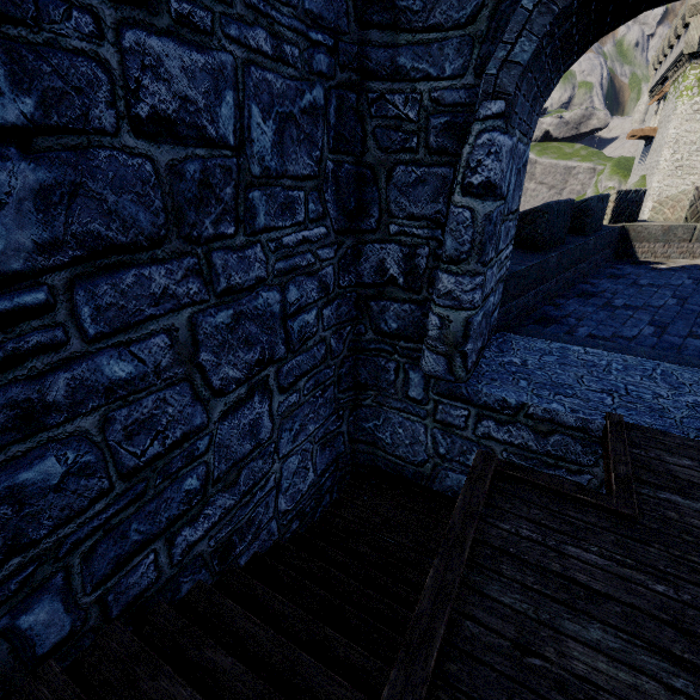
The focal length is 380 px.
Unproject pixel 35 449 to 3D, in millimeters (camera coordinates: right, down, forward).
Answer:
(-1757, 554, 2106)

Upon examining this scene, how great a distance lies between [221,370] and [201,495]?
113cm

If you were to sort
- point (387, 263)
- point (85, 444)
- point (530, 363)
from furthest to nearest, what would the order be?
point (530, 363) > point (387, 263) > point (85, 444)

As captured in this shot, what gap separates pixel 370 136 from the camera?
13.5 feet

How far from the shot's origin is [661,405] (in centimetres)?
444

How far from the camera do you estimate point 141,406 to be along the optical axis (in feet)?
8.66

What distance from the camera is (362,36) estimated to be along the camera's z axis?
3.75 meters

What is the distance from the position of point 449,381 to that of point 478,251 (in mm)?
1678

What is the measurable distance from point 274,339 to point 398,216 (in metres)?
2.03

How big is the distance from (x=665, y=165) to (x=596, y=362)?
34.2 m

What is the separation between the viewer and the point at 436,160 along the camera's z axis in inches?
156

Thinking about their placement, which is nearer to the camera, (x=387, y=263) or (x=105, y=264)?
(x=105, y=264)

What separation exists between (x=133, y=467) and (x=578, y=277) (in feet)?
32.5

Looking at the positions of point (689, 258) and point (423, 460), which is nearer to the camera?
point (423, 460)

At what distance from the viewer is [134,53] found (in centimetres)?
208

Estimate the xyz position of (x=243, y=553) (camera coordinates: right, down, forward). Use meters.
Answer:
(-1.16, 2.19, 4.15)

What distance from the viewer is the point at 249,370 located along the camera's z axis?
3.56m

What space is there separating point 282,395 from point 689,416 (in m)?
4.43

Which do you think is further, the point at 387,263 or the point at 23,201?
the point at 387,263

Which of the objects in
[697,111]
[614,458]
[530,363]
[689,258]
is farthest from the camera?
[697,111]

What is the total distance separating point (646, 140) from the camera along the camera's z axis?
36.8 meters

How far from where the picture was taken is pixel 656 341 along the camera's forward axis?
6239mm

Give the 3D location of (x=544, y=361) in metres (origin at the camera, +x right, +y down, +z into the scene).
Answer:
(2.69, 0.15, 5.39)
